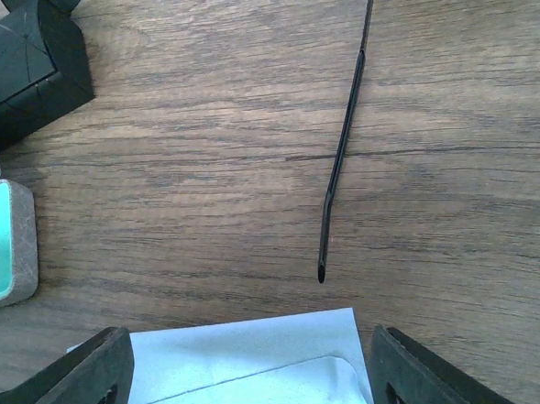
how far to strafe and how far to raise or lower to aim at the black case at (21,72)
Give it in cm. 11.8 cm to the left, 6.3 cm up.
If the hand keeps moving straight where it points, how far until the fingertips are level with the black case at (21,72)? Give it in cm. Around 12.4 cm.
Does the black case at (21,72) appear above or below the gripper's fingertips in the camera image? Above.
